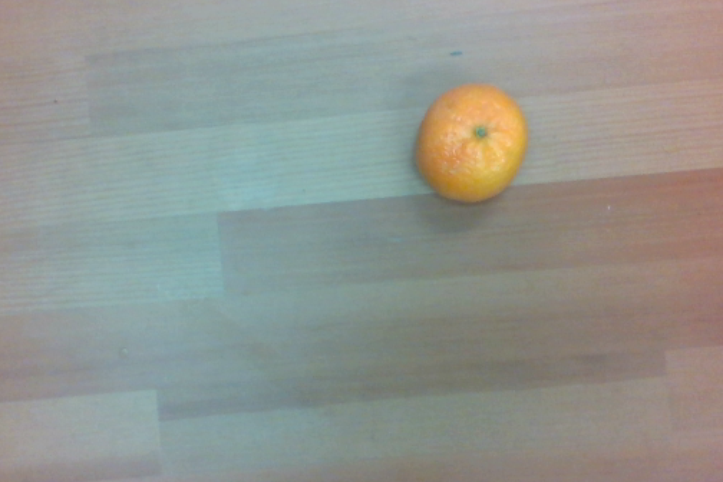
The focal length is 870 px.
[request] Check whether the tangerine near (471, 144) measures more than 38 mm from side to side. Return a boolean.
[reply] True
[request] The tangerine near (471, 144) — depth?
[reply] 393 mm
